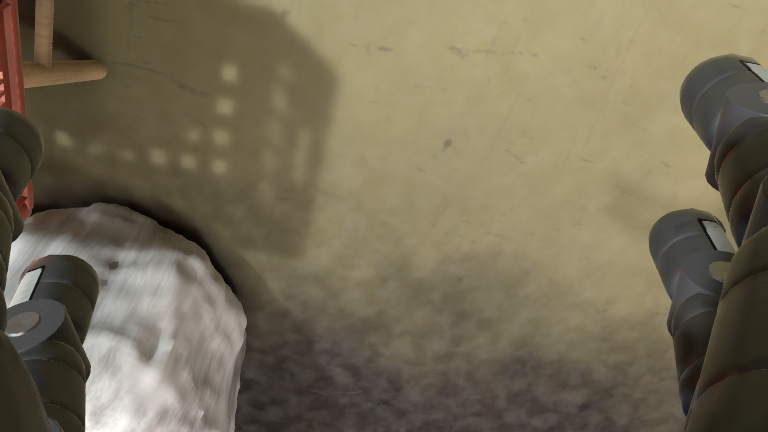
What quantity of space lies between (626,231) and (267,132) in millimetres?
661

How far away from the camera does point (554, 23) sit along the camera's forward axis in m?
0.898

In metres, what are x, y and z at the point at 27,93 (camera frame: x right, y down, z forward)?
(-0.541, -0.186, 0.923)

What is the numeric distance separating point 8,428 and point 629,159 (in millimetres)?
1075

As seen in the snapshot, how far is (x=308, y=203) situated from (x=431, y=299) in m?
0.313

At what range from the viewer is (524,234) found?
1099 millimetres

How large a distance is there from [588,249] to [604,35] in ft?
1.303

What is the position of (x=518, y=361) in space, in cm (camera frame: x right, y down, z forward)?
(28.1, 30.4, 127.1)

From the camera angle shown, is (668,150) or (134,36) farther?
(668,150)

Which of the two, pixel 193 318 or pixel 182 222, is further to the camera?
pixel 182 222

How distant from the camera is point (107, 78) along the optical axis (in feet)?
3.003

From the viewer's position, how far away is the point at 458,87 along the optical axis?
3.100 ft

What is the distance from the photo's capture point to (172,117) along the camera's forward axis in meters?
0.953

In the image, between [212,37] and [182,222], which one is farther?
[182,222]

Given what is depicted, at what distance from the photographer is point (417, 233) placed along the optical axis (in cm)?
108.8

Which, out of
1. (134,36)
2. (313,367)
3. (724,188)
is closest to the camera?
(724,188)

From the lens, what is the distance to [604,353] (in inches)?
49.95

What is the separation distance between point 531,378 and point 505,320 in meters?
0.183

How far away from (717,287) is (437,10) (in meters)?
0.824

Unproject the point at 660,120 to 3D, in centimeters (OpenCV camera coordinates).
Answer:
(45.0, -15.5, 98.8)

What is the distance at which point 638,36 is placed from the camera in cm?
91.3

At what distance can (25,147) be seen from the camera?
0.385 ft

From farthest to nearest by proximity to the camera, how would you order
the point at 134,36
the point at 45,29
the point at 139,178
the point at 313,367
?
the point at 313,367
the point at 139,178
the point at 134,36
the point at 45,29
